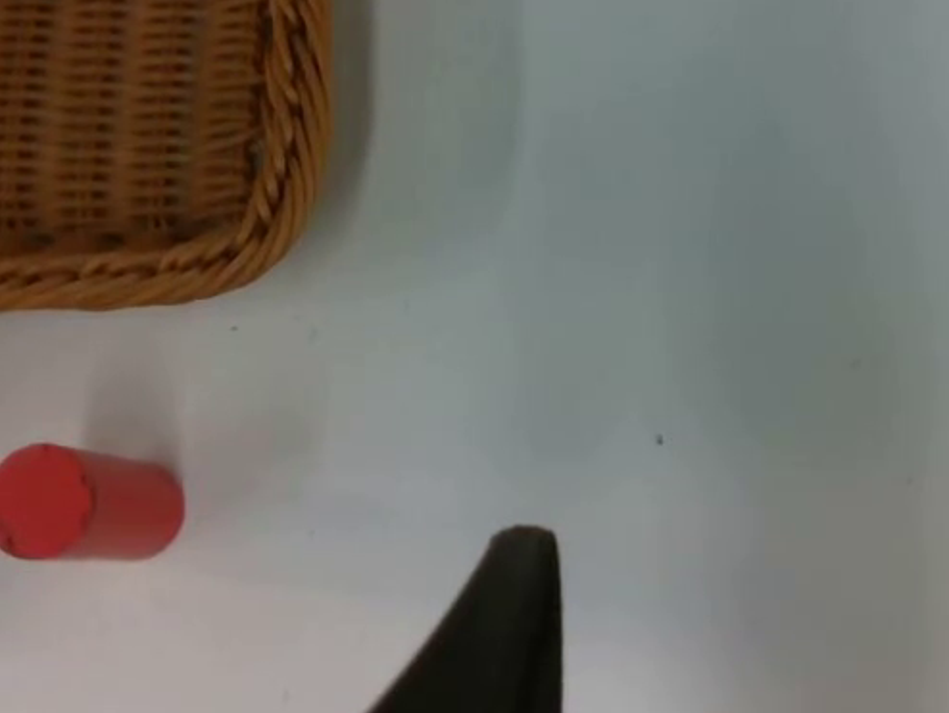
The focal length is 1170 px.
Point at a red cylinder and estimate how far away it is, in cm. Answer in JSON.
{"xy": [70, 502], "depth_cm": 29.8}
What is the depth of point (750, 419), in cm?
35.6
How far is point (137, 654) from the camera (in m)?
0.35
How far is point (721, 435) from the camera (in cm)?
35.5
